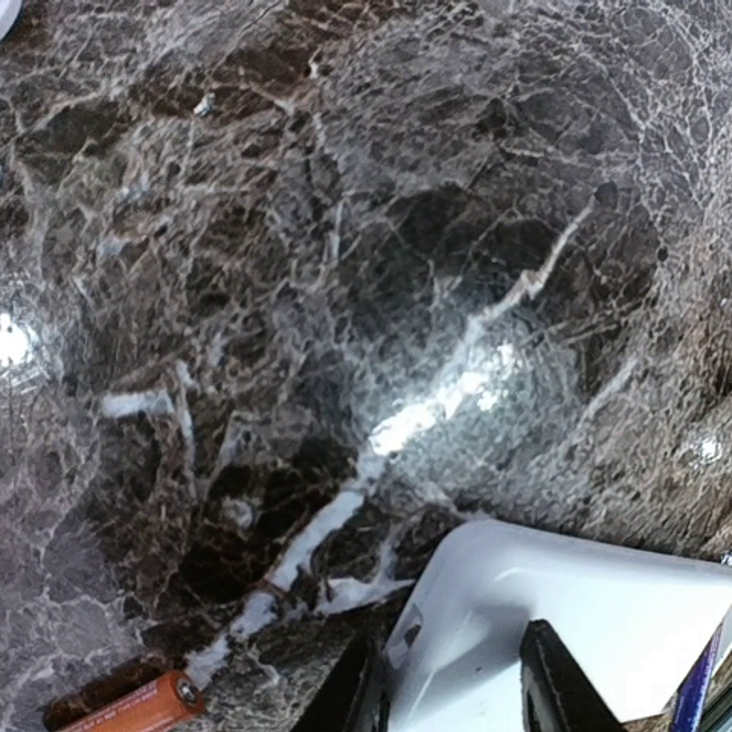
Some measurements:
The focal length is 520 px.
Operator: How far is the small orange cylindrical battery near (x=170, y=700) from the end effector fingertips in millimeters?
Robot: 57 millimeters.
